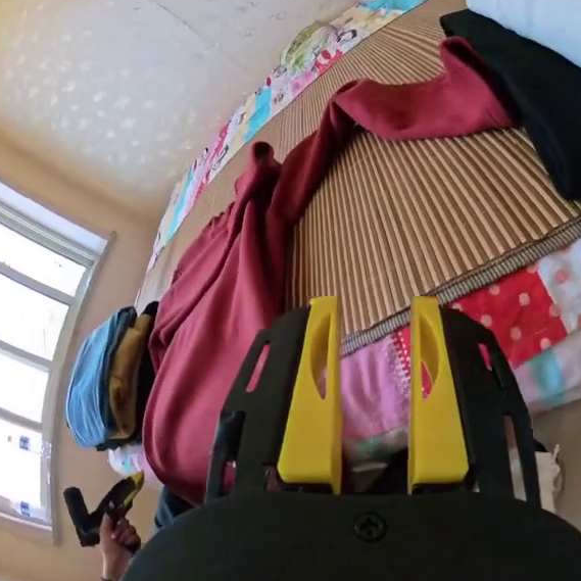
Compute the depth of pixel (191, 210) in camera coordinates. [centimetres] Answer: 147 cm
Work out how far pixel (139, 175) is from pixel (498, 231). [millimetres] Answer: 2862 mm
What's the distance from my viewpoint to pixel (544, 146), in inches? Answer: 7 in
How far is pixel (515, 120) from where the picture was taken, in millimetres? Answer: 231 mm
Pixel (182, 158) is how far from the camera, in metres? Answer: 2.30 m
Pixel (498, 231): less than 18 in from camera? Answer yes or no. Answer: yes
